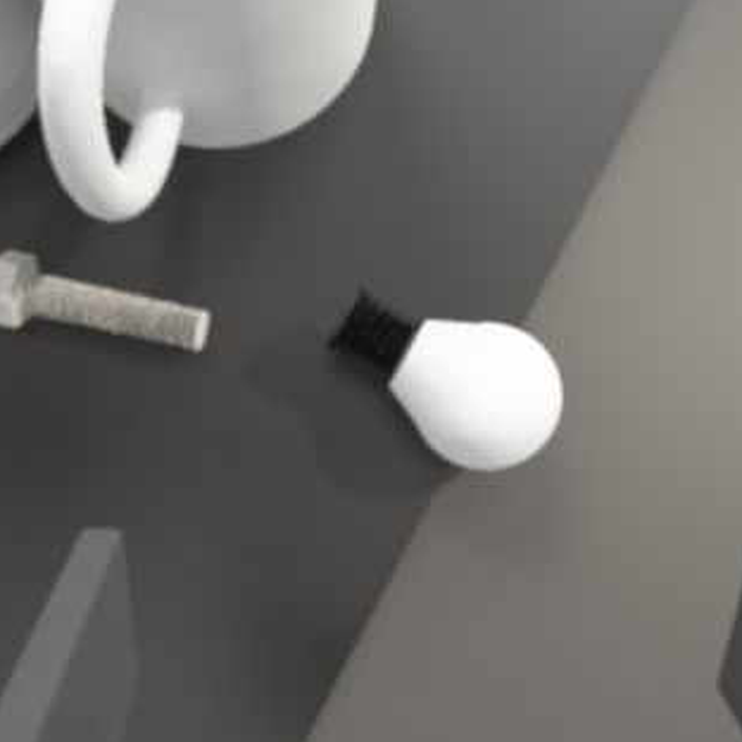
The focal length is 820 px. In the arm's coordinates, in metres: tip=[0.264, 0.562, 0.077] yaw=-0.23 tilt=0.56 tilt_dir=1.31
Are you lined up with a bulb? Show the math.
Bulb: at (460, 381)
Where the gripper would land: (369, 547)
Error right in the picture ~ 0.016 m
Error up in the picture ~ 0.036 m
Picture right, in the arm's axes = (cos(yaw), sin(yaw)) = (cos(-0.23), sin(-0.23)) = (0.974, -0.228)
Picture up, in the arm's axes = (-sin(yaw), cos(yaw)) = (0.228, 0.974)
Move = error right * picture right + error up * picture up = 0.016 * (0.974, -0.228) + 0.036 * (0.228, 0.974) = (0.024, 0.031) m
Goal = tip + move = (0.264, 0.562) + (0.024, 0.031) = (0.288, 0.593) m
Length of the move = sqrt(0.024**2 + 0.031**2) = 0.039 m
Lined up (within 0.02 m)? 0.039 >= 0.02, so no
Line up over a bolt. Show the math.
Bolt: at (32, 296)
Where the gripper would land: (369, 547)
Error right in the picture ~ -0.080 m
Error up in the picture ~ 0.057 m
Picture right, in the arm's axes = (cos(yaw), sin(yaw)) = (cos(-0.23), sin(-0.23)) = (0.974, -0.228)
Picture up, in the arm's axes = (-sin(yaw), cos(yaw)) = (0.228, 0.974)
Move = error right * picture right + error up * picture up = -0.080 * (0.974, -0.228) + 0.057 * (0.228, 0.974) = (-0.065, 0.074) m
Goal = tip + move = (0.264, 0.562) + (-0.065, 0.074) = (0.199, 0.636) m
Length of the move = sqrt((-0.065)**2 + 0.074**2) = 0.098 m
Already lined up (within 0.02 m)? 0.098 >= 0.02, so no
